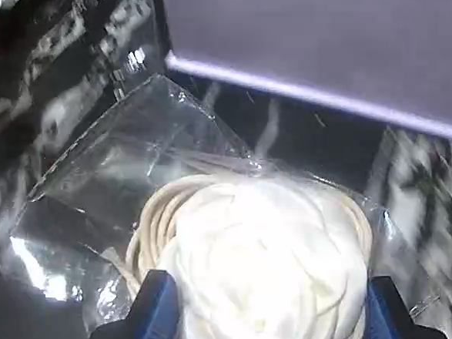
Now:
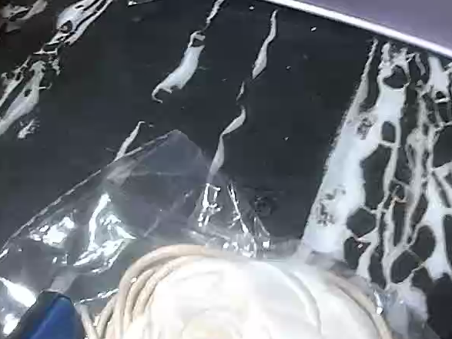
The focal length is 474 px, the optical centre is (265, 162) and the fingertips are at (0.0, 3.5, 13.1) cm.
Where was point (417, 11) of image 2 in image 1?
[436, 96]
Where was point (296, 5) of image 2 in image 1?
[298, 93]
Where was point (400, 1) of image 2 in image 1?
[416, 87]
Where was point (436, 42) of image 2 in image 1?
out of view
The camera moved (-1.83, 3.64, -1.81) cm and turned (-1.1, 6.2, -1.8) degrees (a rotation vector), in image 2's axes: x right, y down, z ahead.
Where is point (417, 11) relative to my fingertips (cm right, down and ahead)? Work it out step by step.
In image 1: (436, 96)
Lens distortion: too large to triangulate
Depth ~ 17.4 cm
Right of the camera ~ 6.0 cm
Down from the camera ~ -6.0 cm
Offset = (right, down, depth) - fingertips = (6.0, -6.0, 17.4) - (0.0, 3.5, 13.1) = (6.0, -9.5, 4.3) cm
If I closed now, would that point be between the fingertips? no
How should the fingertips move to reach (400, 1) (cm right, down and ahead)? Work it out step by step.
In image 1: (416, 87)
Lens distortion: too large to triangulate
Depth ~ 17.2 cm
Right of the camera ~ 5.3 cm
Down from the camera ~ -6.3 cm
Offset = (right, down, depth) - fingertips = (5.3, -6.3, 17.2) - (0.0, 3.5, 13.1) = (5.3, -9.8, 4.1) cm
If I closed now, would that point be between the fingertips? no
